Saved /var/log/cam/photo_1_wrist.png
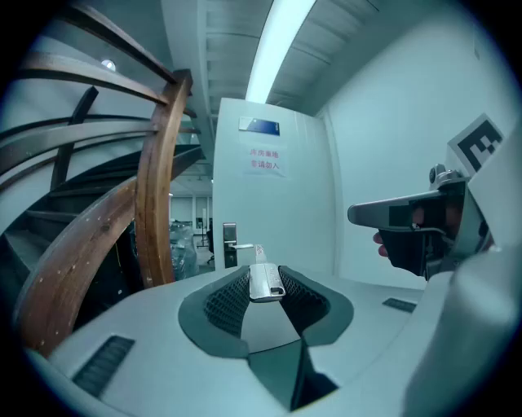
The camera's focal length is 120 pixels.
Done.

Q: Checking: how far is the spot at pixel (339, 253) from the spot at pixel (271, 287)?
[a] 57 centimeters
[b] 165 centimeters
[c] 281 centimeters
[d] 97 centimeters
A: d
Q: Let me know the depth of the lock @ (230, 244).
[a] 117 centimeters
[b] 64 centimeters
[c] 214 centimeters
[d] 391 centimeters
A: b
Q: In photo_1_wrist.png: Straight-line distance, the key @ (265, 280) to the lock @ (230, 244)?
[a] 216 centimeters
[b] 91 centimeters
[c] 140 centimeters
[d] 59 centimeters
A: d
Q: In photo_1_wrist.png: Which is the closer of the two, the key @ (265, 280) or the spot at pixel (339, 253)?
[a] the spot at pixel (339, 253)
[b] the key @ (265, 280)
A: b
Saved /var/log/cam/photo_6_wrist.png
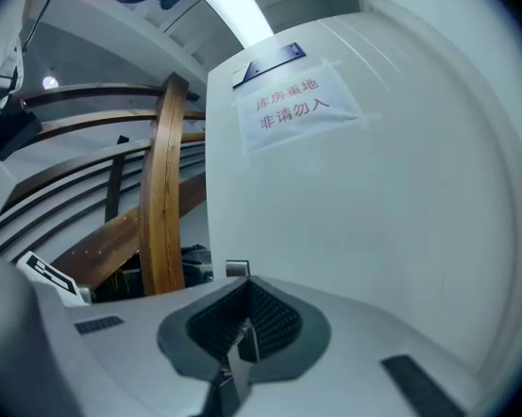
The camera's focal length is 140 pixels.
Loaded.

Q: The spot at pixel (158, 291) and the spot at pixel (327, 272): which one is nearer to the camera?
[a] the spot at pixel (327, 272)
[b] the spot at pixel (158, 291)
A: a
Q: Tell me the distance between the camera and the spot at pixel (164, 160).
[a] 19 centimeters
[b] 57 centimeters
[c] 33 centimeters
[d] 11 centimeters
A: b
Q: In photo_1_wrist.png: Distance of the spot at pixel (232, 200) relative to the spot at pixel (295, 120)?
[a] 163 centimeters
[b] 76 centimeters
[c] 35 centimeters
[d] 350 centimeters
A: b
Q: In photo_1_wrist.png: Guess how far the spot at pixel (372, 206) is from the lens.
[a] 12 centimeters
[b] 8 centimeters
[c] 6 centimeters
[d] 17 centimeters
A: a
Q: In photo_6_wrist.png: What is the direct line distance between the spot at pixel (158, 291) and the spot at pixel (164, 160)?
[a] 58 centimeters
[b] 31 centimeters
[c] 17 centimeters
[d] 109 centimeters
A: a
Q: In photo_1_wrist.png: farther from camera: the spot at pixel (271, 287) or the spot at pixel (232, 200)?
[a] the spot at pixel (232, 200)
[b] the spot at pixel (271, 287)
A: a
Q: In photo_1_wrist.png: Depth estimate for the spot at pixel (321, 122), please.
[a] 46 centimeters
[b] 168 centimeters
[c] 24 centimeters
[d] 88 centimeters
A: d
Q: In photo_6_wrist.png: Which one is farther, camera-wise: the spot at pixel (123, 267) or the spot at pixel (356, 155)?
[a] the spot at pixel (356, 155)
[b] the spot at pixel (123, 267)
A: b
